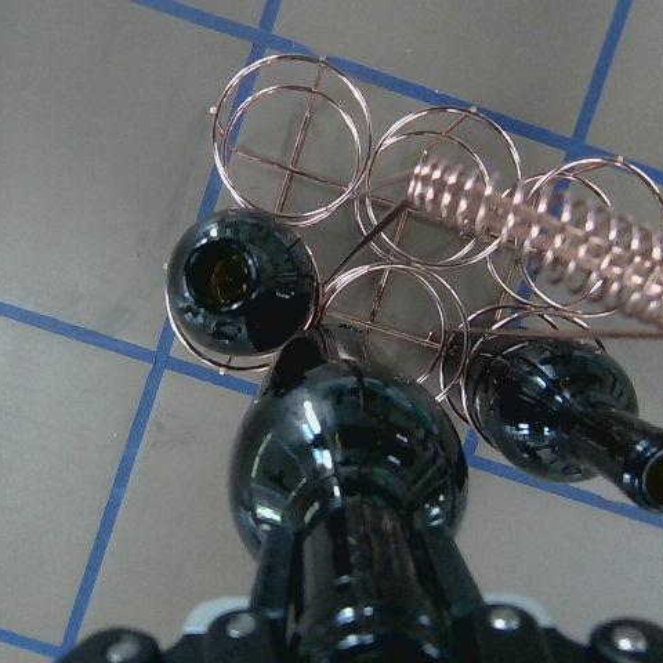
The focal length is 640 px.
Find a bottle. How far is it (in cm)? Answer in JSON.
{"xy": [551, 401], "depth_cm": 29.1}
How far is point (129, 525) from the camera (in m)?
0.48
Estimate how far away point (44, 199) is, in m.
0.45
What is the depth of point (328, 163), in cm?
45.3
